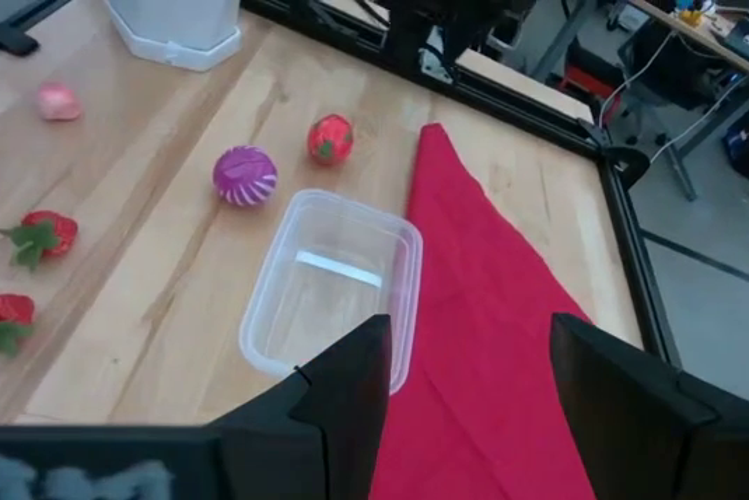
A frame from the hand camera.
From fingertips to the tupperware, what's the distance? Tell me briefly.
31.2 centimeters in a straight line.

